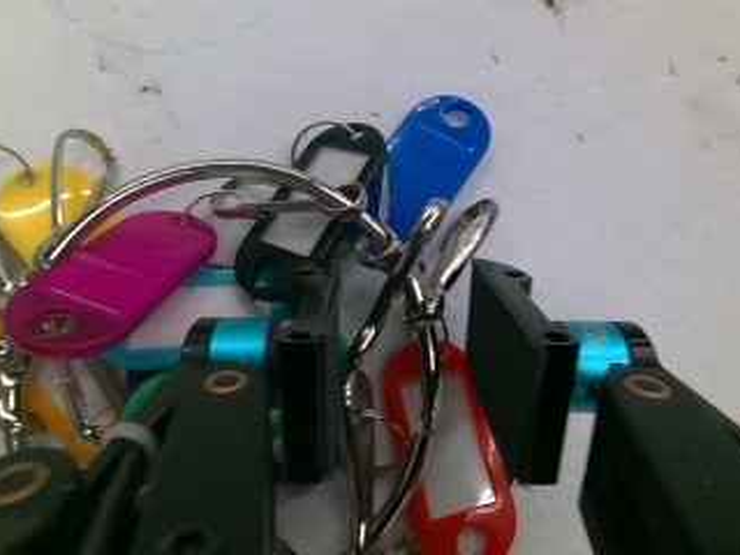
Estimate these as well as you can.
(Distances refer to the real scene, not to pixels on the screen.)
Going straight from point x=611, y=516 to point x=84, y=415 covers 9.2 centimeters.
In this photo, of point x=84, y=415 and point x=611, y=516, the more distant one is point x=84, y=415.
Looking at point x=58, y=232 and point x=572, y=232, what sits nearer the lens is point x=58, y=232.
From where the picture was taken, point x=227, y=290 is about 10.6 centimeters away.
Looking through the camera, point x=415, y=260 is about 10.2 centimeters away.
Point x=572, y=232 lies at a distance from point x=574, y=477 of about 5.7 centimeters.
